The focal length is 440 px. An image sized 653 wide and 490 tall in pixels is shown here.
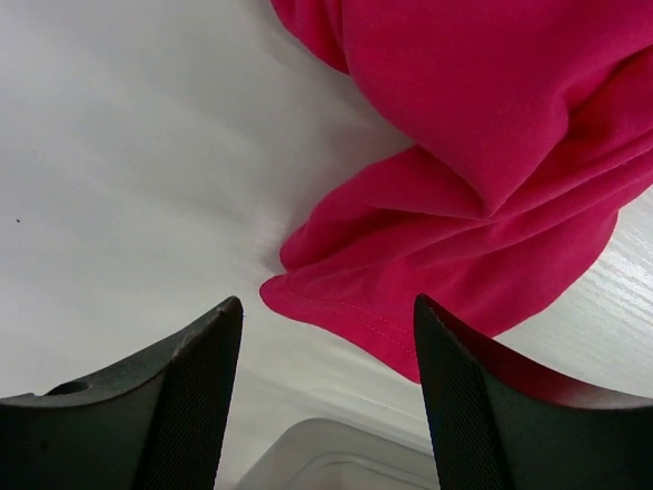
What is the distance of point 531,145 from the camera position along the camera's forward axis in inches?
4.73

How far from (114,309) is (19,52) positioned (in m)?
0.115

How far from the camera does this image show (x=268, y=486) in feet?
0.970

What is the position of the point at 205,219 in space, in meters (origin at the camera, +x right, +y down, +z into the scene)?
(-0.050, -0.010, 0.180)

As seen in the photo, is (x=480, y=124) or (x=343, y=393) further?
(x=343, y=393)

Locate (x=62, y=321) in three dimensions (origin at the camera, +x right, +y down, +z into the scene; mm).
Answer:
(-131, 38, 215)

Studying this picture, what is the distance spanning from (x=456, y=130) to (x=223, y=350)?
8.9 cm

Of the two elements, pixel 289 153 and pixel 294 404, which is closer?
pixel 289 153

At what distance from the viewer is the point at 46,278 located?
20.0cm

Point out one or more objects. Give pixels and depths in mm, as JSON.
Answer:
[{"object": "shirt", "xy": [490, 148], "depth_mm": 122}]

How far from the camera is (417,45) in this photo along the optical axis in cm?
11.7

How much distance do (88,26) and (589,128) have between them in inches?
6.29

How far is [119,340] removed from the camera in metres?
0.222

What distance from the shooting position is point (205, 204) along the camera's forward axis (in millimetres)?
176

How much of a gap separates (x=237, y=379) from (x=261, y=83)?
15.6 centimetres

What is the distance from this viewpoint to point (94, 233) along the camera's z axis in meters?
0.186

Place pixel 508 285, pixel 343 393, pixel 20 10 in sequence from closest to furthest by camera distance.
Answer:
1. pixel 20 10
2. pixel 508 285
3. pixel 343 393

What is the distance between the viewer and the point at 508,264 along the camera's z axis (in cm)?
16.9
